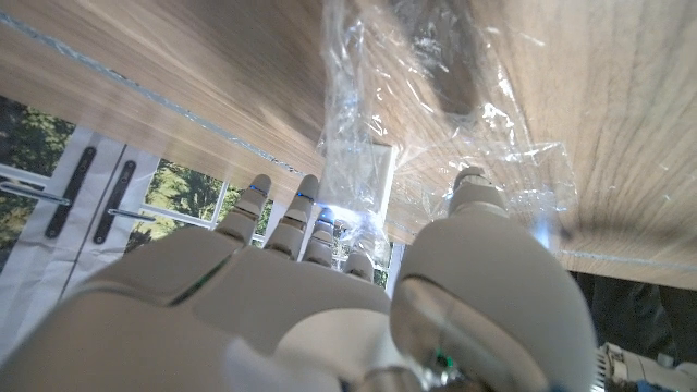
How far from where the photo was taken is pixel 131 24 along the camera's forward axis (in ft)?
0.420

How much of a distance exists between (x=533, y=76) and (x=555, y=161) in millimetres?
76

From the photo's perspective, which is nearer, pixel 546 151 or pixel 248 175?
pixel 546 151

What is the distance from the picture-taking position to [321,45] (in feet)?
0.362

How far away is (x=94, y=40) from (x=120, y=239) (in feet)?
1.105

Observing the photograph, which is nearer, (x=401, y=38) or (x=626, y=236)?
(x=401, y=38)

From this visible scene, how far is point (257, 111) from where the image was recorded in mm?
183

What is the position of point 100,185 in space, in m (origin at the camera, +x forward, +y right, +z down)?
(0.362, -0.378, -0.026)

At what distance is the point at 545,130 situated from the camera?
0.127m

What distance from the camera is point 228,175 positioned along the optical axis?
425mm

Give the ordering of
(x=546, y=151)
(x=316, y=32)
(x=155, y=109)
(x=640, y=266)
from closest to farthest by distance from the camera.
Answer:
1. (x=316, y=32)
2. (x=546, y=151)
3. (x=155, y=109)
4. (x=640, y=266)

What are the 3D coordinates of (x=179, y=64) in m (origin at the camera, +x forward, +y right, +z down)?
(0.151, -0.109, -0.081)

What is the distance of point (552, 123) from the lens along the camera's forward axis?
4.78 inches

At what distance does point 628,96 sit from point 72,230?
0.566 m

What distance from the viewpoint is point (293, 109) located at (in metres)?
0.168

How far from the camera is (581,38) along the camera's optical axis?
0.269ft

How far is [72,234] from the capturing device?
0.341 m

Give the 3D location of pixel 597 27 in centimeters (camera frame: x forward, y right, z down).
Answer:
(7.8, 7.8, -5.3)

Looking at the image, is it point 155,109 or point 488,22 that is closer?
point 488,22

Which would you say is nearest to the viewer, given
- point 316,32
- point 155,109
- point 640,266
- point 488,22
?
point 488,22

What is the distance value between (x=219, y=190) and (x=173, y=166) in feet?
0.278

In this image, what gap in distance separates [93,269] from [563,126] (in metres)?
0.555

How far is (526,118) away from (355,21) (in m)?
0.094
